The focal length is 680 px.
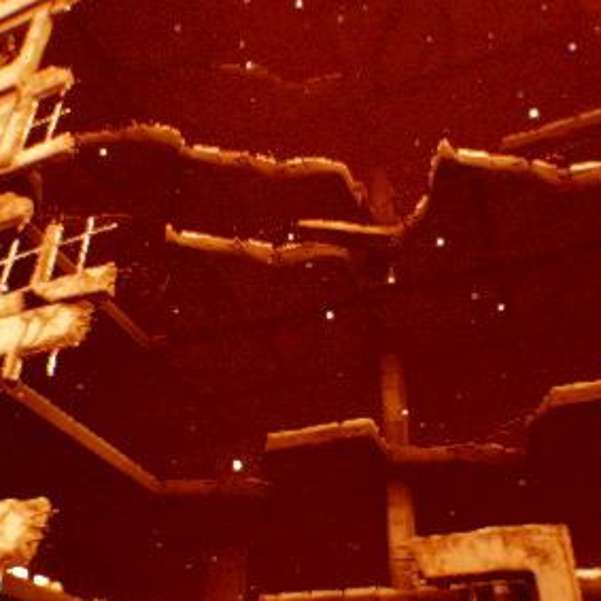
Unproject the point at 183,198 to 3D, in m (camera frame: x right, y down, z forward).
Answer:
(-2.60, -2.11, 15.16)

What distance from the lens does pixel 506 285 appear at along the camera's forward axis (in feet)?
43.8

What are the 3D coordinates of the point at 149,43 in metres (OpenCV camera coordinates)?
(-3.48, -5.69, 16.19)

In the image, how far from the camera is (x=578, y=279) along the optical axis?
13.1 metres

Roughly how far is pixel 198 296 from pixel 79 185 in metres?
7.78

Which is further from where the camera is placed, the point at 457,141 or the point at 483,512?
the point at 457,141

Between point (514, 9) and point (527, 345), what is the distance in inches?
280

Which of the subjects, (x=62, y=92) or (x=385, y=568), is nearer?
(x=62, y=92)

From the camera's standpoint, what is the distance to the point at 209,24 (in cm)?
1584

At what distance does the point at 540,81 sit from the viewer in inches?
664

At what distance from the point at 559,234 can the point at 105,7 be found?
35.1 feet

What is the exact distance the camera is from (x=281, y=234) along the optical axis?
54.5 feet

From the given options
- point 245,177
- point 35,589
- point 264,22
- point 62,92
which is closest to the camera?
point 35,589

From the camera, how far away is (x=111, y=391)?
16567 millimetres

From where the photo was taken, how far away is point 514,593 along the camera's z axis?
6881mm

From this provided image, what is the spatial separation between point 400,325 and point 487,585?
24.8 feet

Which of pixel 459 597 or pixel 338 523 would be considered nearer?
pixel 459 597

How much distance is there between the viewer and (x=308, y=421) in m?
17.7

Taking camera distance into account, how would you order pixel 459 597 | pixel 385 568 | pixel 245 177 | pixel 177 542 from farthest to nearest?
pixel 385 568 → pixel 177 542 → pixel 245 177 → pixel 459 597

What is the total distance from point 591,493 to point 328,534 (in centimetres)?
593

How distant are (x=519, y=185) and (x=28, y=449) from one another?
986 centimetres

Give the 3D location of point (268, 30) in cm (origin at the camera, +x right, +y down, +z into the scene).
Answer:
(-92, -700, 1920)

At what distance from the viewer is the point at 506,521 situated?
1483 cm
